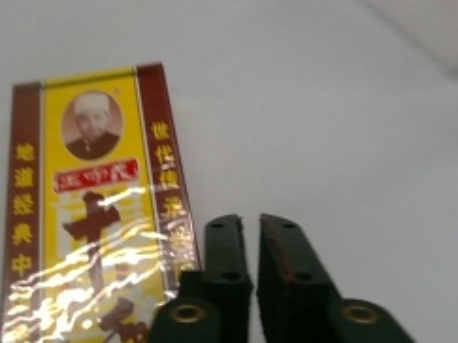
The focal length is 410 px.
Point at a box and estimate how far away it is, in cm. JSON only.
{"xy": [98, 234], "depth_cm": 13.1}
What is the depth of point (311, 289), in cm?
7.7
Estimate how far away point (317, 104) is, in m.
0.184
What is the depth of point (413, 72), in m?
0.192
